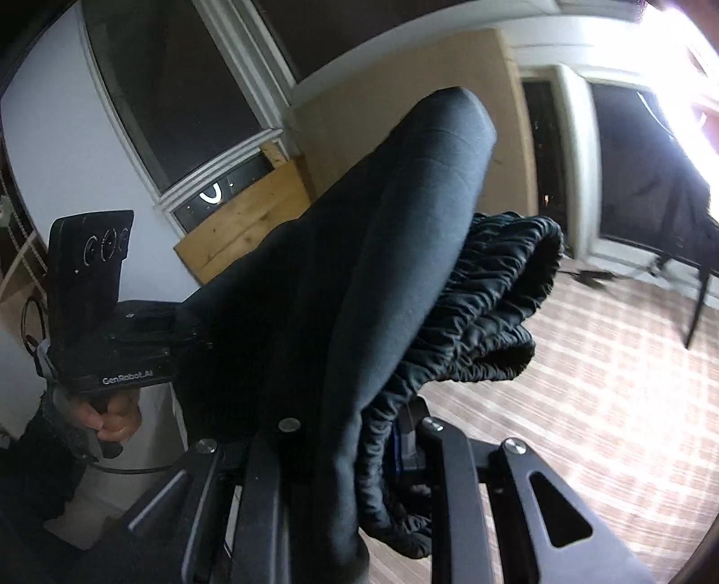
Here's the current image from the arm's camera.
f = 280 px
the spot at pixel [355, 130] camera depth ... 525 millimeters.
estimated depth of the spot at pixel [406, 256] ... 81 millimeters.
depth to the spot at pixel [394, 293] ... 81 millimeters.
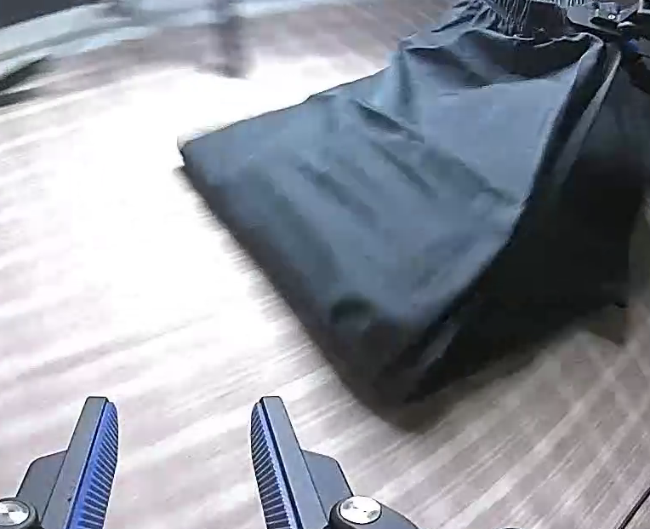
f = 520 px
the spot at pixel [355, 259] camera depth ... 313 millimeters.
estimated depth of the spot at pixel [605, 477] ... 277 millimeters.
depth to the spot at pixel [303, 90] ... 425 millimeters.
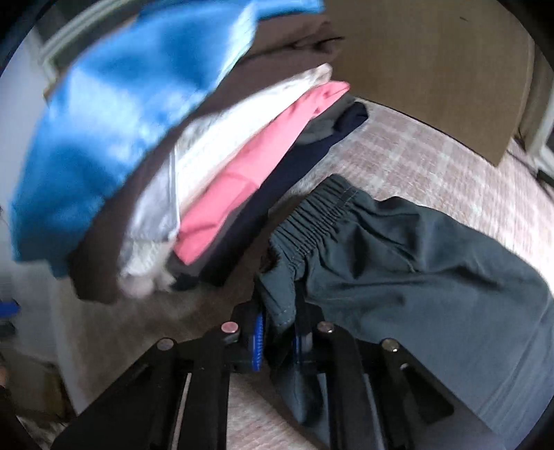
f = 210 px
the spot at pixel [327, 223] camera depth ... 142 millimeters.
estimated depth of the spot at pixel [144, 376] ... 51 millimeters.
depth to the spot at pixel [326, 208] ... 144 millimeters.
